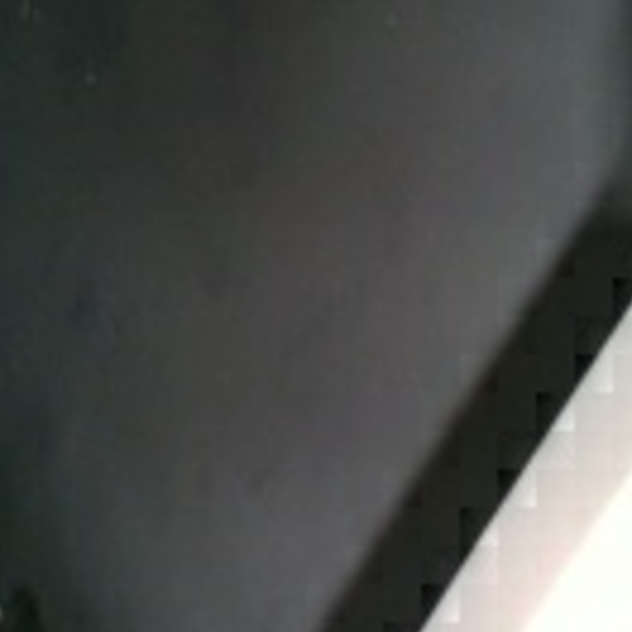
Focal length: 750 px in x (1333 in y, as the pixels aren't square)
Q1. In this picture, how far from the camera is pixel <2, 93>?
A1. It's roughly 0.174 meters from the lens.

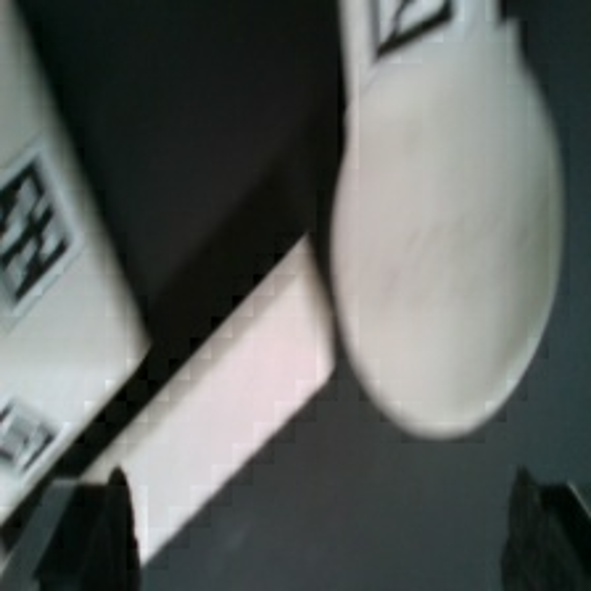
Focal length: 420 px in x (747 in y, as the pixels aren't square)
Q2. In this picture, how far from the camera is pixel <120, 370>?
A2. It's roughly 0.153 meters from the lens.

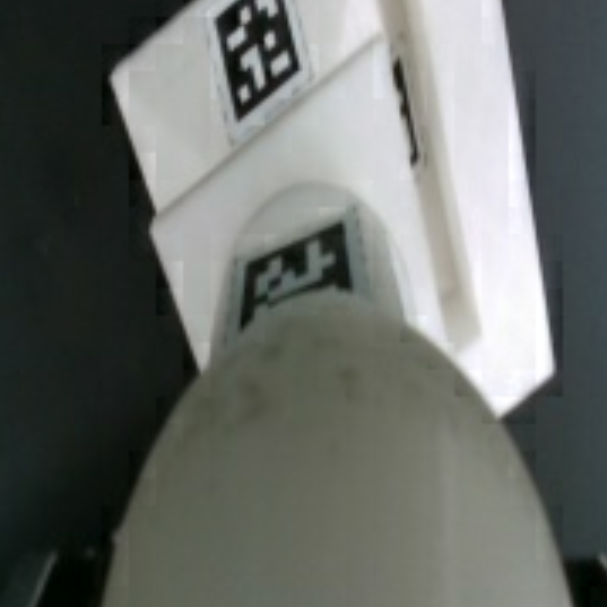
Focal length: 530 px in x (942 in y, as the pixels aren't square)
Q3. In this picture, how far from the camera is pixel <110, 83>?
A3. It's roughly 0.173 meters from the lens.

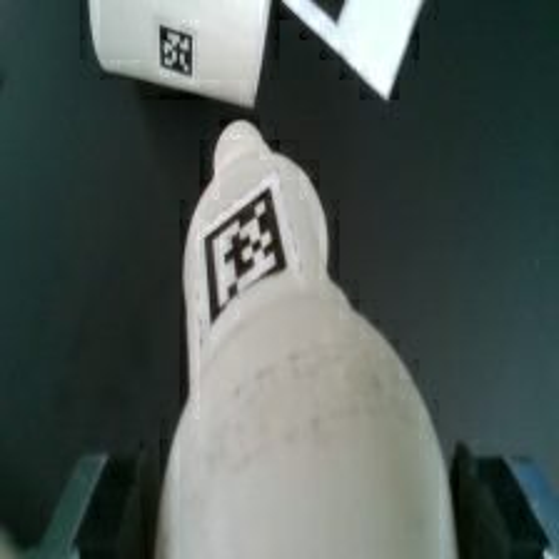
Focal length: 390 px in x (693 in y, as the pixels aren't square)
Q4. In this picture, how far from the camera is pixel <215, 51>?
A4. It's roughly 0.257 meters from the lens.

